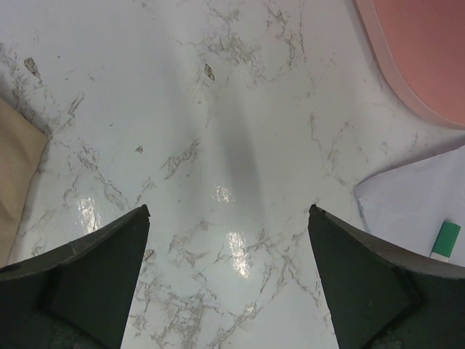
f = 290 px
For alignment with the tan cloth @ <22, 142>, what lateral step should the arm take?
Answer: left: 15.0 cm
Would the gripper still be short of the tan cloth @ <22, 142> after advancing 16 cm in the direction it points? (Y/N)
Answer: N
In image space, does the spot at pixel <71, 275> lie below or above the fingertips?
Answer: below
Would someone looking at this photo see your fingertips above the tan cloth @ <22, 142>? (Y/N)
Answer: N
